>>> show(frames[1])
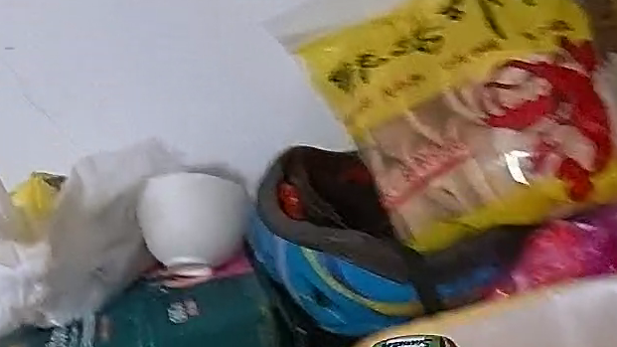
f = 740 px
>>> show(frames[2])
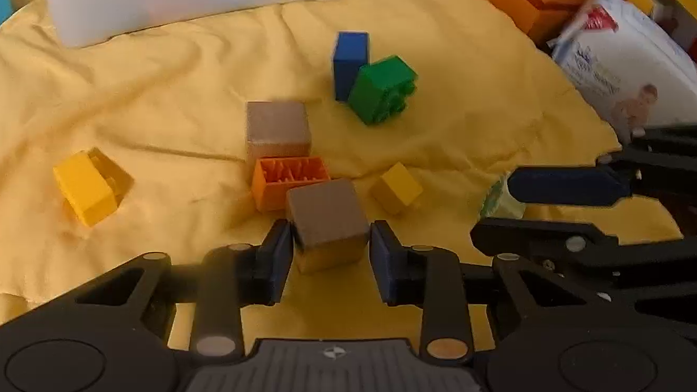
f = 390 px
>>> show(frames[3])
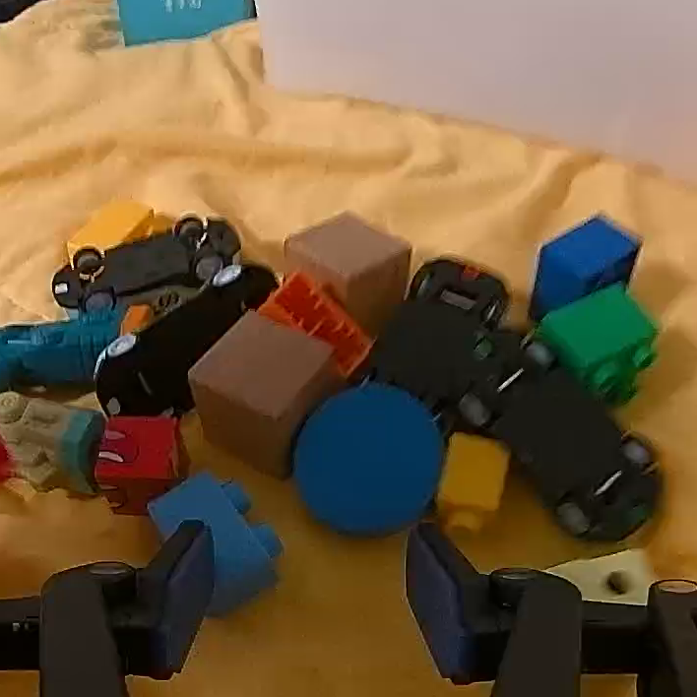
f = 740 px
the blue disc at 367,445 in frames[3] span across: 0.038 meters
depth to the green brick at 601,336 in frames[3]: 0.190 meters
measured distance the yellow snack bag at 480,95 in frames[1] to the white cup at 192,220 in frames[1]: 0.251 meters
